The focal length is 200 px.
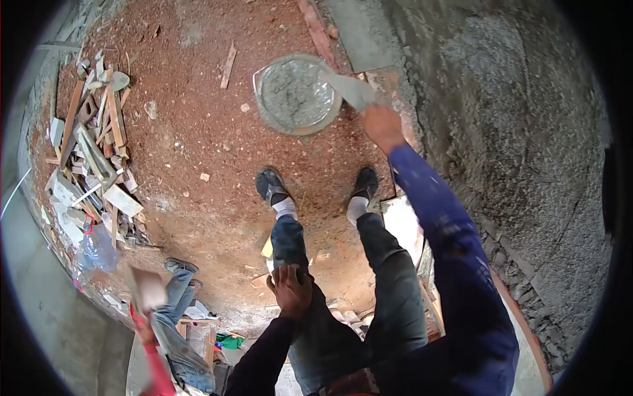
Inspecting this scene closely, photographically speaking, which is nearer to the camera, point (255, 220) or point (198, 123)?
point (198, 123)

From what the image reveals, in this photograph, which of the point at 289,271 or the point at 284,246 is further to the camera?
the point at 284,246

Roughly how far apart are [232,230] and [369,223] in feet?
2.272

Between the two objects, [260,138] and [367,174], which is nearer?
[260,138]

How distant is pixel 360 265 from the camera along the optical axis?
48.63 inches

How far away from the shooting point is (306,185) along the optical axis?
36.08 inches

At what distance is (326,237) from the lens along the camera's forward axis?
1096 millimetres

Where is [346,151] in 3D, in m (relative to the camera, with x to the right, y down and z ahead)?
(0.157, -0.183, 0.839)

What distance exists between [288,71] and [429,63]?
1.565 feet

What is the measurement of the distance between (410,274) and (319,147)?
58.5 cm

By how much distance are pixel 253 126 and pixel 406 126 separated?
25.19 inches

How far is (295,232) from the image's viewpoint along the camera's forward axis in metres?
0.733

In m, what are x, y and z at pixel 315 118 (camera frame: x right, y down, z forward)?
(0.018, -0.242, 0.613)

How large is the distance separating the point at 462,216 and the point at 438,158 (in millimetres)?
554

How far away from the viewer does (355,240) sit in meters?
1.114

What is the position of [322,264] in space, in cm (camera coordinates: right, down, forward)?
(8.0, 43.3, 120.2)

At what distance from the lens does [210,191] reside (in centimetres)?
86.3

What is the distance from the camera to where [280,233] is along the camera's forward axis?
728mm

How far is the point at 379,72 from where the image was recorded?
2.200 ft

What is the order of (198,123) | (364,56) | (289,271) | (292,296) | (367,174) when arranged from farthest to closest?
(367,174)
(198,123)
(364,56)
(289,271)
(292,296)

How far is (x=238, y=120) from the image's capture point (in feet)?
2.363

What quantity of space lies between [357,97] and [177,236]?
116.3cm

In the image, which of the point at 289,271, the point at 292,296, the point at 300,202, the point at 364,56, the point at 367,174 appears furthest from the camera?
the point at 300,202
